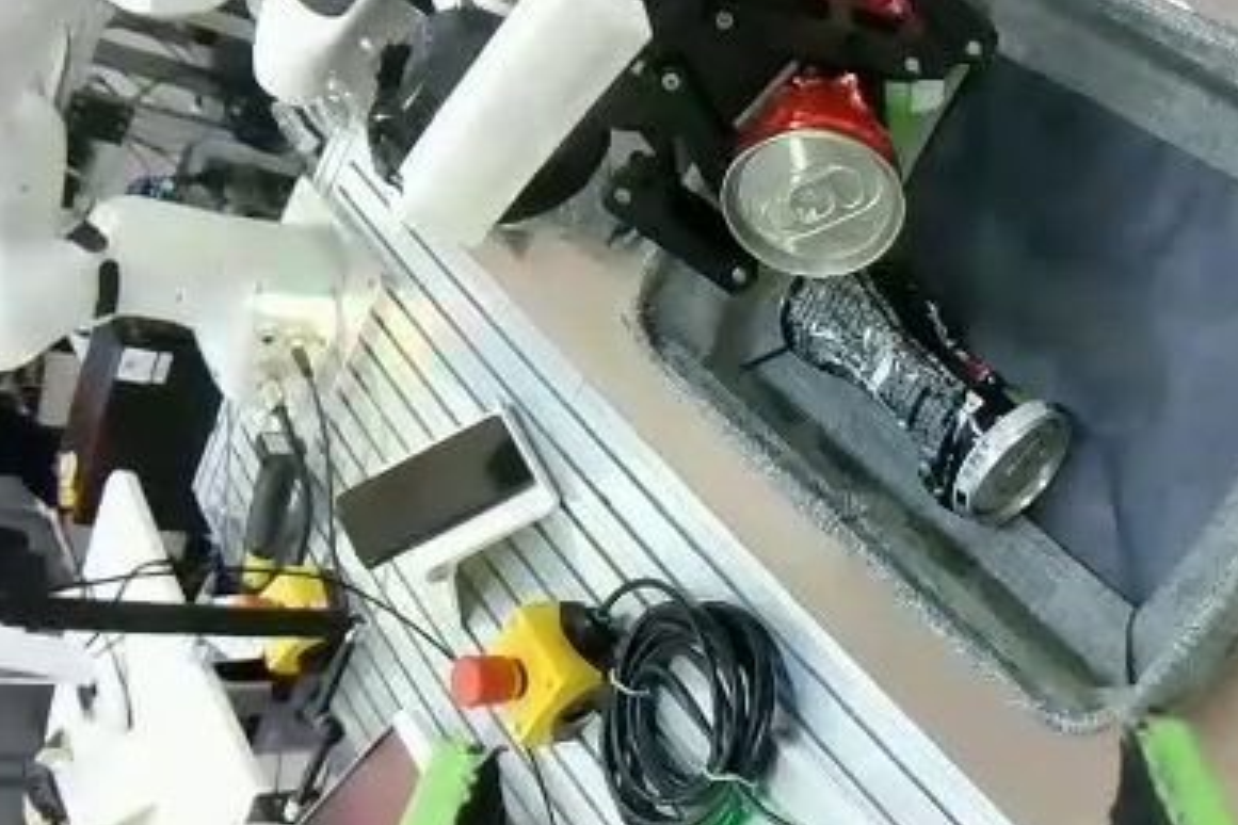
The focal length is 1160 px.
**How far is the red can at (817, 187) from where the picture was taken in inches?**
13.0 inches

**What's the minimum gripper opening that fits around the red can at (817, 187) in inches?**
2.0 inches

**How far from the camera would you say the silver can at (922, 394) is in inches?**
17.9 inches

